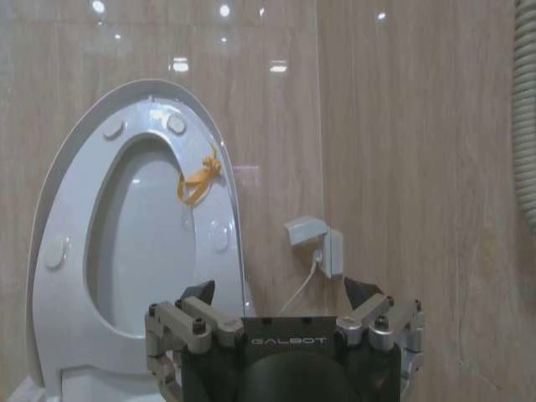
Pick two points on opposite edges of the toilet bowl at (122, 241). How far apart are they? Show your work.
Physical size ≈ 38.8 cm
Edge pixels: (31, 241), (239, 241)
Size in pixels = 239 - 31 = 208 px
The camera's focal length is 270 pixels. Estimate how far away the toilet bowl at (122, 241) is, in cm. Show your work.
Distance from the camera = focal length * physical size / size in pixels = 270 * 38.8 / 208 = 50.4 cm
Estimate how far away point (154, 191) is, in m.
0.575
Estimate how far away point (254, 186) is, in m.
0.849
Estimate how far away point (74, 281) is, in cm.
47.0
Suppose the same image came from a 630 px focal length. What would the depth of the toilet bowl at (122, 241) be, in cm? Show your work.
Distance from the camera = focal length * physical size / size in pixels = 630 * 38.8 / 208 = 117.5 cm
